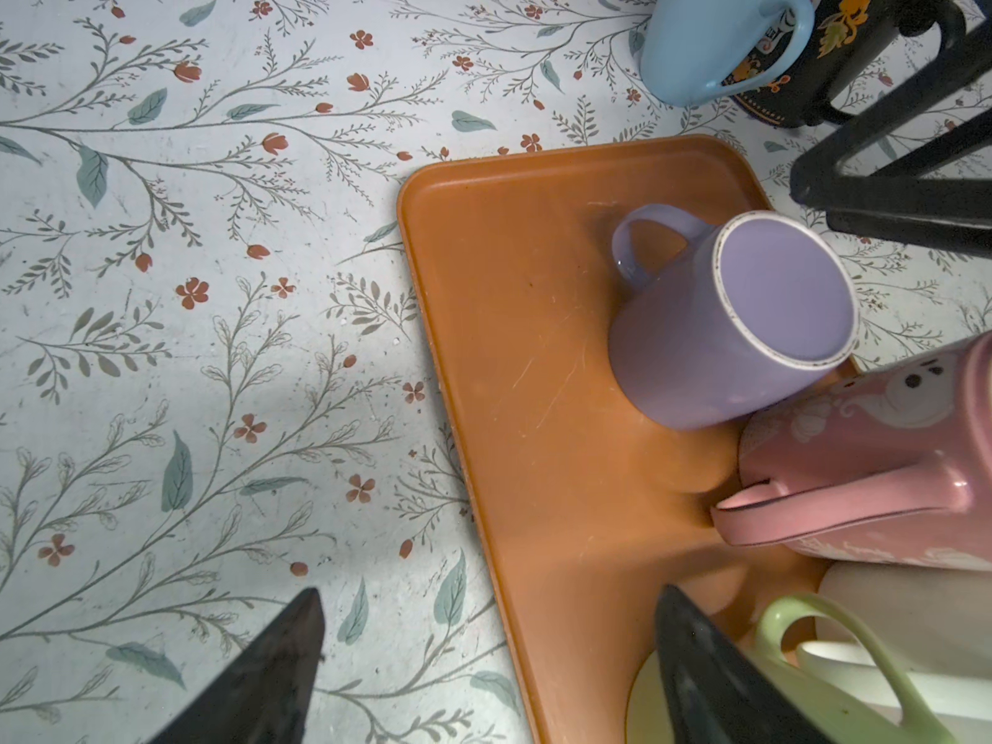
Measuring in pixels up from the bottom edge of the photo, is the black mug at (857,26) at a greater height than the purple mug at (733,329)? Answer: yes
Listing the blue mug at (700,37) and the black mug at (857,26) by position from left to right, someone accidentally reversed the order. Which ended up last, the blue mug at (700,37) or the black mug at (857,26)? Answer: the blue mug
